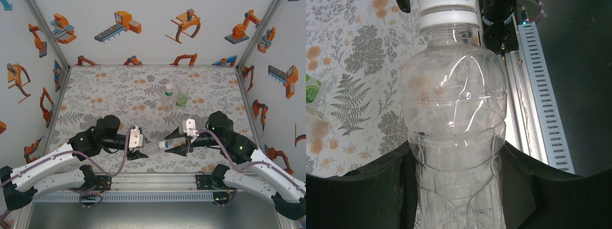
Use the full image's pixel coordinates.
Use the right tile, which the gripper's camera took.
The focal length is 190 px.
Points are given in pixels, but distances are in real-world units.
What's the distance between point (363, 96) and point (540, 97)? 38.3 centimetres
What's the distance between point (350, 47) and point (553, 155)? 52.6 centimetres
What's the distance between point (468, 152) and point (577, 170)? 32.2 centimetres
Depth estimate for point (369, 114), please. 40.6 centimetres
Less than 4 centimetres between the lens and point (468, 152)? No
